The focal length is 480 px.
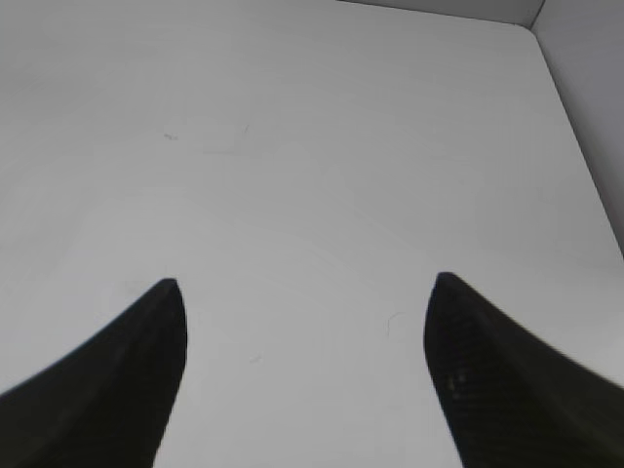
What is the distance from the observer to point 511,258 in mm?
391

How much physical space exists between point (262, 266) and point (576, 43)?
1.390ft

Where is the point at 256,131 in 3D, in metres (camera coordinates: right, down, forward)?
(-0.054, -0.081, 0.454)

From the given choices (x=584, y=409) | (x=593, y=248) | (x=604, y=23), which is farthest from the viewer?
(x=604, y=23)

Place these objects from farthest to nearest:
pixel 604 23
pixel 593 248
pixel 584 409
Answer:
pixel 604 23, pixel 593 248, pixel 584 409

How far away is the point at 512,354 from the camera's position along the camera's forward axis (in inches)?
3.31

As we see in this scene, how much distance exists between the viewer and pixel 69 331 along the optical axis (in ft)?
1.062

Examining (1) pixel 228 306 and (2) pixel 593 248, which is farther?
(2) pixel 593 248

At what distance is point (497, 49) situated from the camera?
0.571 m

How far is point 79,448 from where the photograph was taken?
0.209ft

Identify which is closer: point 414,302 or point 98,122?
point 414,302

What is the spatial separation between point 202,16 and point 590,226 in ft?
1.516

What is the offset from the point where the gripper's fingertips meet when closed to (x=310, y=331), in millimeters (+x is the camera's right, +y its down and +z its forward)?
(-1, 56, 217)

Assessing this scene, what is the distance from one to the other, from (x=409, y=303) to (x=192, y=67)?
1.081ft

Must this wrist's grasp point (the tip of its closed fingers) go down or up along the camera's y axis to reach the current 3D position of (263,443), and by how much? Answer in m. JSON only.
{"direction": "down", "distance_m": 0.113}

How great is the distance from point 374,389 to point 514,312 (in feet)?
0.413

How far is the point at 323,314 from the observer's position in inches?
13.66

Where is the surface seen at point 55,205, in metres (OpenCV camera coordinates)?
(-0.206, -0.009, 0.383)

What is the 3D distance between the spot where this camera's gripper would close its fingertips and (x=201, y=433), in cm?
21.3

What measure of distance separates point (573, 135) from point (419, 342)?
29.3cm

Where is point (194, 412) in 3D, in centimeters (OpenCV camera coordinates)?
(-7.4, 12.2, 30.0)

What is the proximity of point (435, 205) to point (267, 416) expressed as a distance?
0.224 m

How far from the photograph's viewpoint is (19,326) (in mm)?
322

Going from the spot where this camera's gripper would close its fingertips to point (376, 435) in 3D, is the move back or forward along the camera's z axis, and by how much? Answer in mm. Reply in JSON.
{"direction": "forward", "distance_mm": 180}

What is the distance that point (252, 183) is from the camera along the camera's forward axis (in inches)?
16.33

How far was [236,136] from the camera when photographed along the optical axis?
1.467ft

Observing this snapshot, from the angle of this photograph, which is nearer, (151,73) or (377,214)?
(377,214)
